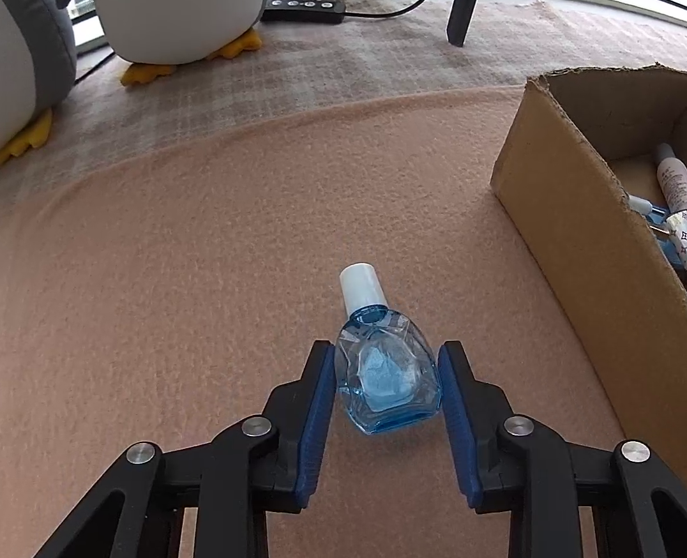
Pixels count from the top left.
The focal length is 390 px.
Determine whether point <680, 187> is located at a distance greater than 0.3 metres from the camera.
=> No.
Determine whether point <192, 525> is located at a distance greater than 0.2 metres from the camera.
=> No.
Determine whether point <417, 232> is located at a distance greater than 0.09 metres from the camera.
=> Yes.
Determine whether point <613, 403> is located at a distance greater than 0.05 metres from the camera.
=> Yes.
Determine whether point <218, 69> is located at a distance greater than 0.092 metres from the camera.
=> Yes.
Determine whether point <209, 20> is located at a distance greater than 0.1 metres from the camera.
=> Yes.
